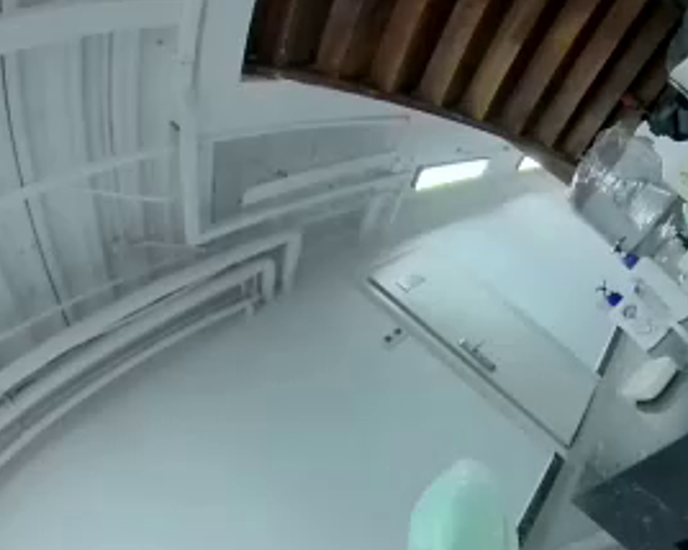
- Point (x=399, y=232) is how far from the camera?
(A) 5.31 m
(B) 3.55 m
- B
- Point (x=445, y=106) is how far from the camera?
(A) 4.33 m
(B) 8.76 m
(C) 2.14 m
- C
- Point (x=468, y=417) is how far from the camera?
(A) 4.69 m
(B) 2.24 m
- B
